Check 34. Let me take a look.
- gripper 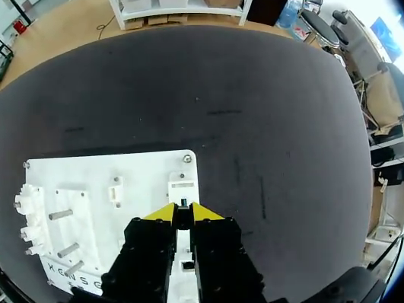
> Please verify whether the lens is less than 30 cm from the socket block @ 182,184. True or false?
True
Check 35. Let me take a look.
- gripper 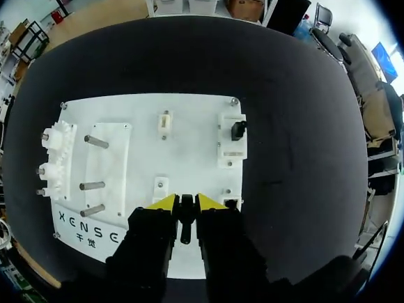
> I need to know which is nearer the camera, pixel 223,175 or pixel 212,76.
Pixel 223,175
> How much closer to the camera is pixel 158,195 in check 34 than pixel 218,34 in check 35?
4.1 cm
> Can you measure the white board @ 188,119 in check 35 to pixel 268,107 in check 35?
12.1 cm
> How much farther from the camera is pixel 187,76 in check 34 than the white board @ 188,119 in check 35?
3.0 cm
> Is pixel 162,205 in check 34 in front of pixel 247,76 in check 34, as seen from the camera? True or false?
True
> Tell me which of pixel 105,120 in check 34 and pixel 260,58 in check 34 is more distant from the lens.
Pixel 260,58 in check 34
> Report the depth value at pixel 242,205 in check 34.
18.7 cm
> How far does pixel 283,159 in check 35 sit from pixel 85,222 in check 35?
29.7 cm
